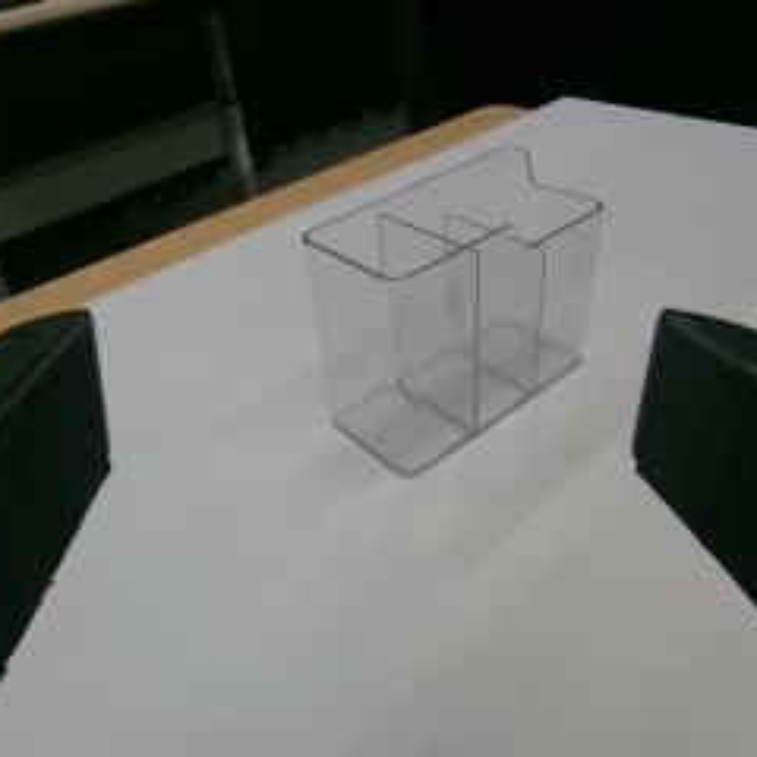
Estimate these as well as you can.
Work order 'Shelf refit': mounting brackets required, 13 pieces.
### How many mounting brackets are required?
13 pieces

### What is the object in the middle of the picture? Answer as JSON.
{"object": "clear plastic organizer"}

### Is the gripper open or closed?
The gripper is open.

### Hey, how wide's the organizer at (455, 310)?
The breadth of the organizer at (455, 310) is about 134 mm.

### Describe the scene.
A clear plastic container with dividers stands on a white sheet covering a wooden table. Two dark gripper fingers show at the left and right edges. The background is dark, with part of another piece of furniture at the upper left.

